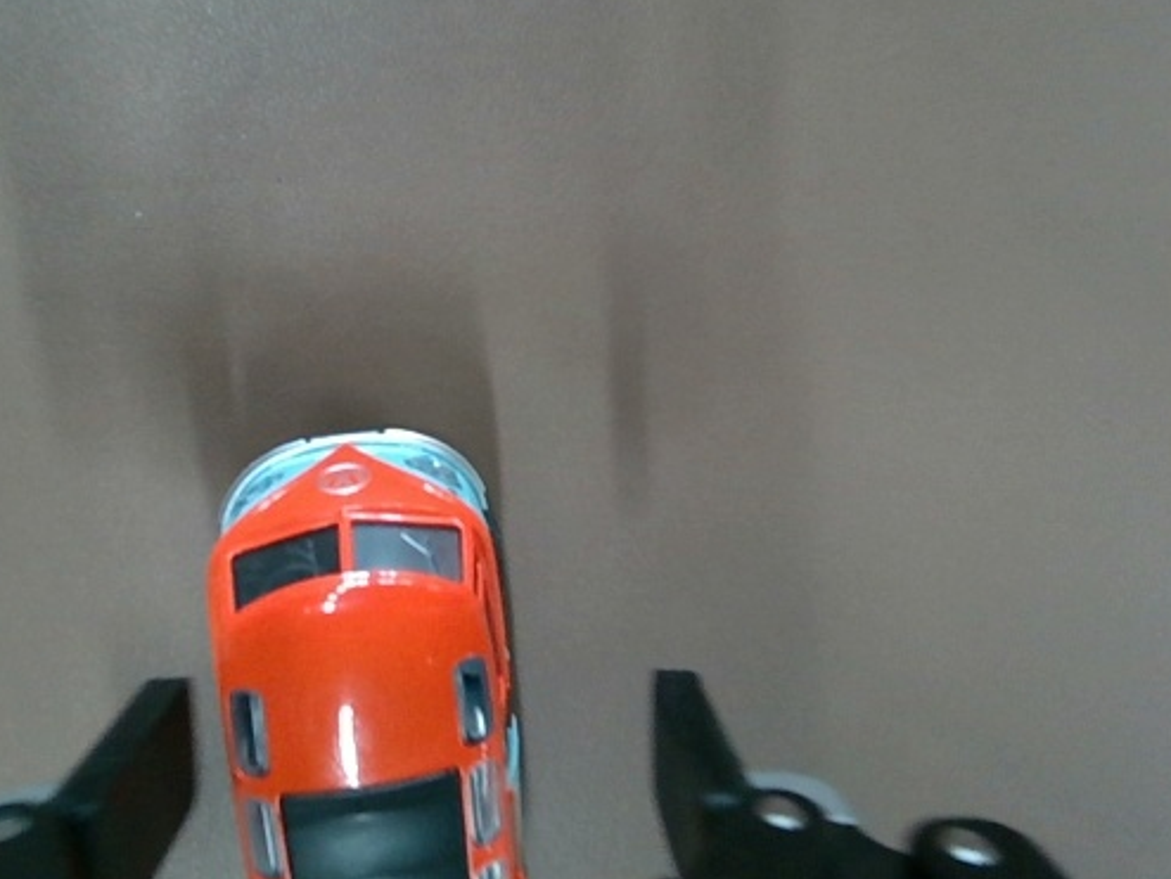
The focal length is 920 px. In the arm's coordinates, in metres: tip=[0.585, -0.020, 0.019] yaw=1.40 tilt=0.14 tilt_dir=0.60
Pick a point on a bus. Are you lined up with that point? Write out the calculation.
Bus: pixel (359, 702)
Going straight down, the gripper lands at: (426, 705)
Offset right in the image ≈ -0.011 m
Offset up in the image ≈ 0.017 m
Image right, in the arm's axes = (cos(yaw), sin(yaw)) = (cos(1.40), sin(1.40)) = (0.170, 0.985)
Image up, in the arm's axes = (-sin(yaw), cos(yaw)) = (-0.985, 0.170)
Move = offset right × image right + offset up × image up = -0.011 × (0.170, 0.985) + 0.017 × (-0.985, 0.170) = (-0.019, -0.008) m
Target = tip + move = (0.585, -0.020) + (-0.019, -0.008) = (0.566, -0.028) m
Length of the move = √((-0.019)² + (-0.008)²) = 0.021 m
Lined up (within 0.02 m)? 0.021 ≥ 0.02, so no
